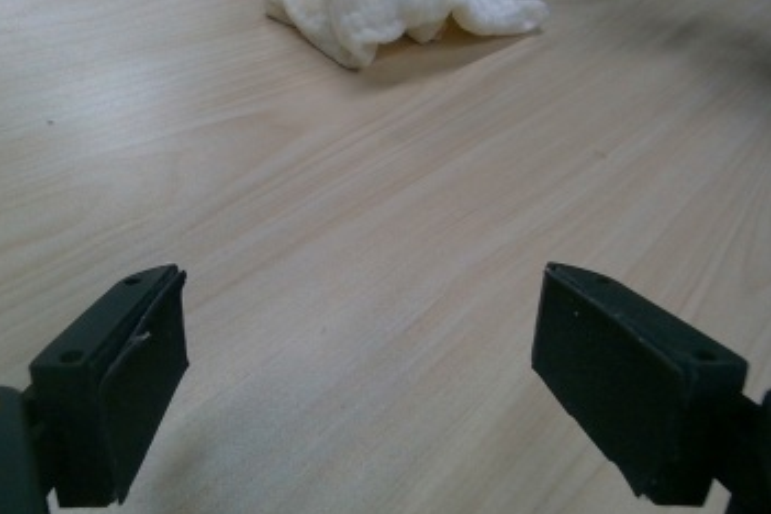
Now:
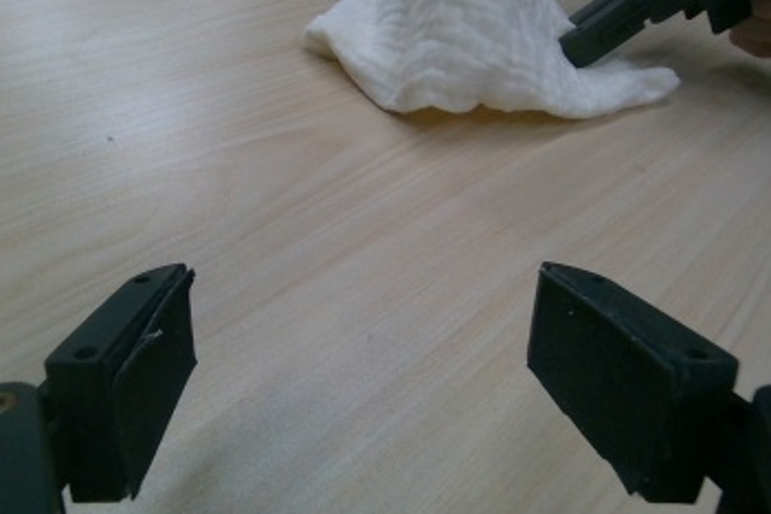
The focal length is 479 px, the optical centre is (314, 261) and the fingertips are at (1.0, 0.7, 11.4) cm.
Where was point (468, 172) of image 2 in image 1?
[430, 157]
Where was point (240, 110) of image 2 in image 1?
[192, 93]
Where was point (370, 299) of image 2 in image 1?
[325, 290]
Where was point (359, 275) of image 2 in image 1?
[314, 265]
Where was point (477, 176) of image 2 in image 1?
[438, 161]
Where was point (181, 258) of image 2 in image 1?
[125, 249]
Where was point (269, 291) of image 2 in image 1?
[219, 283]
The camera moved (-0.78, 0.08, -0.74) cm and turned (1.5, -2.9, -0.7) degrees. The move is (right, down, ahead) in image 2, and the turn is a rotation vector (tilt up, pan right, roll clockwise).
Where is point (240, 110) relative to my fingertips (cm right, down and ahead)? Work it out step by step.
Same point in image 1: (192, 93)
Lens distortion: small
With the camera's turn undone = (192, 93) rotated by (-1.5, 2.9, 0.7) degrees = (220, 107)
Shift in x = 220 - 240 = -20 px
Pixels from centre = 220 - 314 = -94 px
Depth = (focal length × move right - pixels from centre × move ahead) / shift = (479 × (-0.78) - (-94) × (-0.74)) / (-20) = (-373.62 - 69.56) / (-20) = -443.18 / (-20) = 22.2 cm
Right of the camera = (x - centre x) × depth / focal length = (240 - 314) × 22.2 / 479 = -3.4 cm
Down from the camera = (y - centre y) × depth / focal length = (110 - 261) × 22.2 / 479 = -7.0 cm
Offset = (right, down, depth) - fingertips = (-3.4, -7.0, 22.2) - (1.0, 0.7, 11.4) = (-4.4, -7.7, 10.8) cm
Would closing now pinch that exact spot? no
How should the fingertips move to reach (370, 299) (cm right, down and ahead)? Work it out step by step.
Same point in image 1: (325, 290)
Lens distortion: small
With the camera's turn undone = (325, 290) rotated by (-1.5, 2.9, 0.7) degrees = (349, 303)
Shift in x = 349 - 370 = -21 px
Pixels from centre = 349 - 314 = 35 px
Depth = (focal length × move right - pixels from centre × move ahead) / shift = (479 × (-0.78) - 35 × (-0.74)) / (-21) = (-373.62 - (-25.9)) / (-21) = -347.72 / (-21) = 16.6 cm
Right of the camera = (x - centre x) × depth / focal length = (370 - 314) × 16.6 / 479 = 1.9 cm
Down from the camera = (y - centre y) × depth / focal length = (299 - 261) × 16.6 / 479 = 1.3 cm
Offset = (right, down, depth) - fingertips = (1.9, 1.3, 16.6) - (1.0, 0.7, 11.4) = (0.9, 0.6, 5.2) cm
Would closing now pinch that exact spot? no
